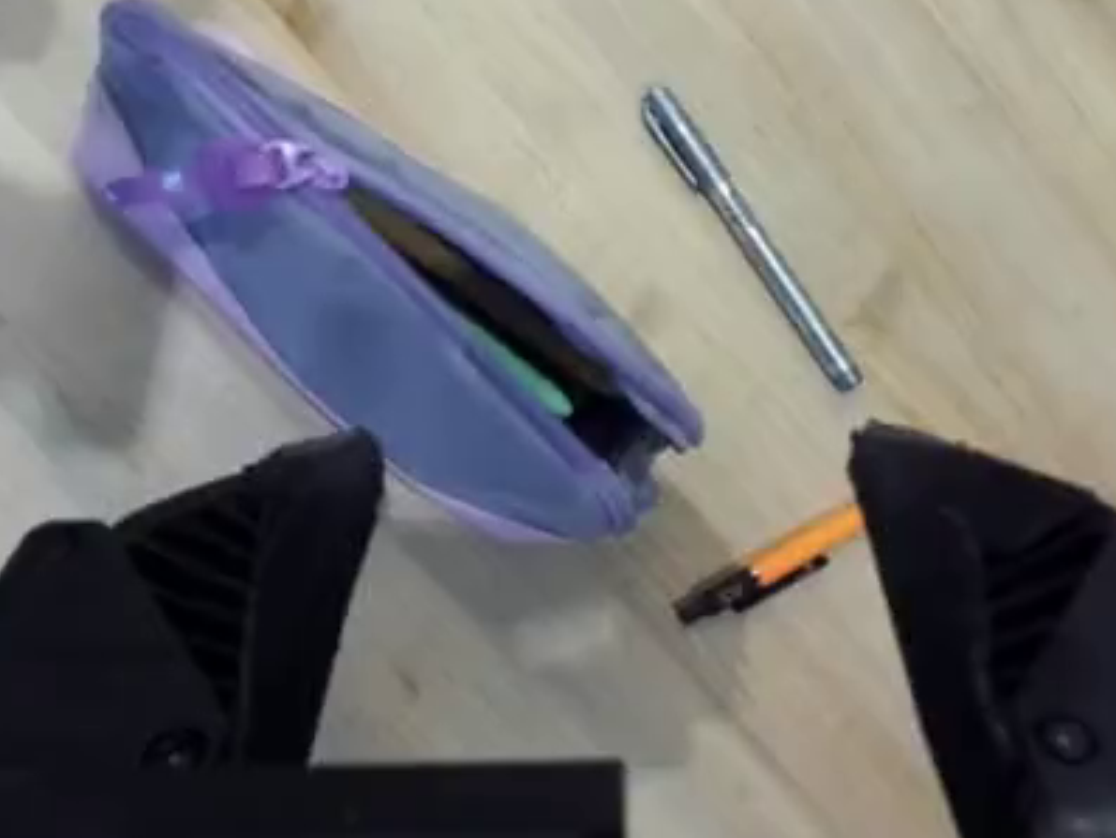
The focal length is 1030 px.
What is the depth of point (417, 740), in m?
0.357
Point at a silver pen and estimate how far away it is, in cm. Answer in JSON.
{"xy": [673, 130], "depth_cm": 40.2}
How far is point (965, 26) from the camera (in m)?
0.456
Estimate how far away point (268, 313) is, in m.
0.311
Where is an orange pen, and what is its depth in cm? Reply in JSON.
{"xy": [794, 558], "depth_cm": 39.5}
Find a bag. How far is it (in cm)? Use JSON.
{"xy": [392, 291], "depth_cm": 28.4}
